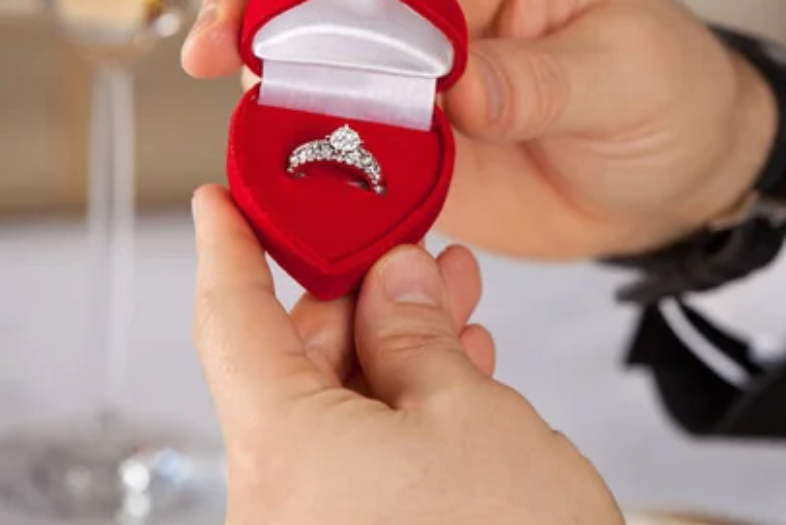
Tell me how far into the scene the champagne glass stem located at (x=113, y=223) sits, measured from the camera. Don't use digits.
seventy-one centimetres
Tell me how far into the scene the red heart-shaped ring box located at (x=332, y=82) sits, measured from the camera. Don't use digits.
fifty-one centimetres
Tell me how far into the scene the black wristwatch located at (x=763, y=200) sits, measured from the camera. Don't use digits.
seventy-three centimetres
Tell me how far into the scene the surface at (x=423, y=384) sits, measured from the camera. Don't use digits.
forty-nine centimetres
Tell me how far into the scene the surface at (x=707, y=53) sits, measured from the camera. Don't use digits.
seventy centimetres
Tell me how far into the scene the surface at (x=587, y=105) sits, measured from the camera. Don't use digits.
sixty-five centimetres
In this image, is the surface at (x=682, y=210) over 31 centimetres away from the camera? Write 1 for yes and 0 for no.
1
If I drew a straight line from the champagne glass stem located at (x=113, y=223) to the red heart-shaped ring box located at (x=332, y=82), how long would it be? Don't use digits.
twenty-one centimetres
